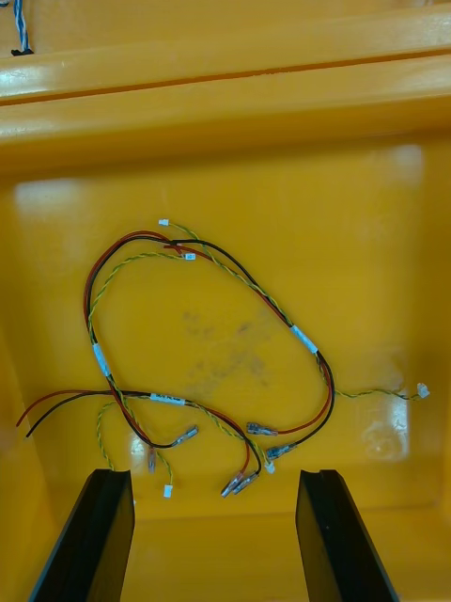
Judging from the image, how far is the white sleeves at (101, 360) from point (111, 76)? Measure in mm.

165 mm

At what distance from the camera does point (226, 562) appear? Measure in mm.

254 mm

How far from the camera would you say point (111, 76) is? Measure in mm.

146 mm

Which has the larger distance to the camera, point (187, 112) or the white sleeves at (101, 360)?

the white sleeves at (101, 360)

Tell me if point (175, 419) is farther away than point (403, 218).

yep

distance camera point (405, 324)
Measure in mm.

238 mm

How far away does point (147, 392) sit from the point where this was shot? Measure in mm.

255 mm

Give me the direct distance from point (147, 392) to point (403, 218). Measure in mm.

198 mm

